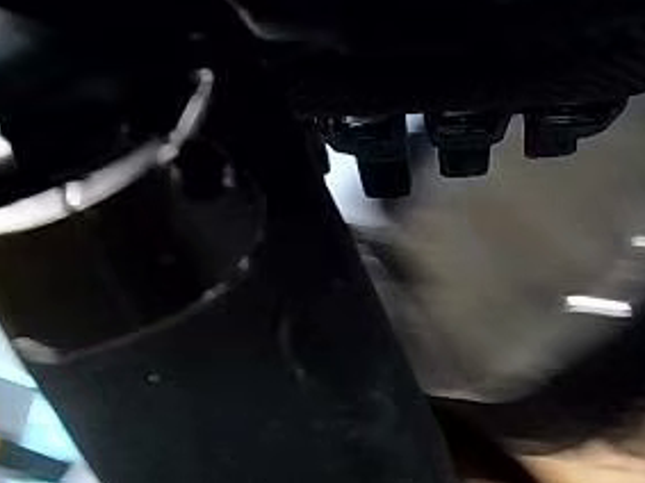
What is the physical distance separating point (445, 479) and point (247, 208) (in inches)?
1.47

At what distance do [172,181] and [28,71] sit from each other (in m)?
0.01

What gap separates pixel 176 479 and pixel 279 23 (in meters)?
0.04

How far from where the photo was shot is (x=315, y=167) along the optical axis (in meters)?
0.06

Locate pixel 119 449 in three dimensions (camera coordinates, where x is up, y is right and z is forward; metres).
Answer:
(-0.019, -0.018, 0.061)

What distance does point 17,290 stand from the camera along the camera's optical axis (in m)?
0.06

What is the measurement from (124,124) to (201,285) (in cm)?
1.3

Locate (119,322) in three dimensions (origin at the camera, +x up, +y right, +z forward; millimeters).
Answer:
(-6, -16, 55)

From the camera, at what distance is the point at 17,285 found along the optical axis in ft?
0.18

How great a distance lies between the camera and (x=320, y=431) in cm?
6.1

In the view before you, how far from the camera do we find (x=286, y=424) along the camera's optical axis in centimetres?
6.0

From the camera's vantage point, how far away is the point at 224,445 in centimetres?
6.1

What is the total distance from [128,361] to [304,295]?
0.01 metres

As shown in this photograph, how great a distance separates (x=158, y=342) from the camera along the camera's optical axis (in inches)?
2.20

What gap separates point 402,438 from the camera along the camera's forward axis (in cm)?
6.6

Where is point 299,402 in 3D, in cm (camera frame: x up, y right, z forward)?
(-1.4, -0.2, 6.0)

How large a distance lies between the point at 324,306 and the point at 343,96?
0.062 feet

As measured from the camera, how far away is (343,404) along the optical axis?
0.06m
